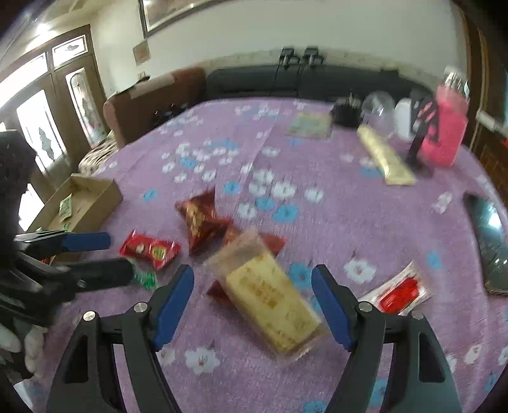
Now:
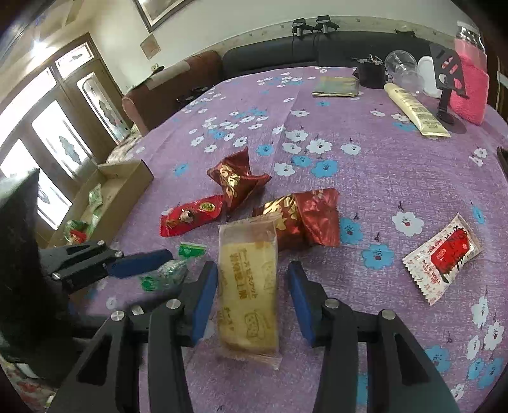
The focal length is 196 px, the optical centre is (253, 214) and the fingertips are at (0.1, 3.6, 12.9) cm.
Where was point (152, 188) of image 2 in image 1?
[120, 211]
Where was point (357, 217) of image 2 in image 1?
[311, 264]
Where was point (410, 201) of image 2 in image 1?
[365, 249]
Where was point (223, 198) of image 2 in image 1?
[186, 236]
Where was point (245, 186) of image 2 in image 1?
[208, 228]
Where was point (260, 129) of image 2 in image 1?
[229, 165]
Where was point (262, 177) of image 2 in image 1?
[224, 221]
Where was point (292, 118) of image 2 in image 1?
[262, 157]
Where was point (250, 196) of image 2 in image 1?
[212, 236]
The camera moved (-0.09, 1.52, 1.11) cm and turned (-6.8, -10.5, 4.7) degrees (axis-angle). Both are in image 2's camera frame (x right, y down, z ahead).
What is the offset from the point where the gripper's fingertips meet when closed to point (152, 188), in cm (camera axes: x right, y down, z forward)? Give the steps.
Same point in image 1: (120, 211)
Lens distortion: too large to triangulate
Depth by eye: about 24.7 cm
Right of the camera: about -14.1 cm
Down from the camera: about -3.7 cm
From the fingertips = (right, down, depth) - fingertips = (-14.1, -3.7, 24.7) - (0.1, 3.6, 12.9) = (-14.2, -7.3, 11.8) cm
Between the fingers? no
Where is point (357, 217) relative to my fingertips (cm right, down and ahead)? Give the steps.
Same point in image 1: (311, 264)
Lens distortion: too large to triangulate
Depth by eye: about 12.8 cm
Right of the camera: about 7.6 cm
Down from the camera: about 0.2 cm
From the fingertips = (right, down, depth) - fingertips = (7.6, 0.2, 12.8) - (0.1, 3.6, 12.9) = (7.5, -3.4, -0.1) cm
Between the fingers? no
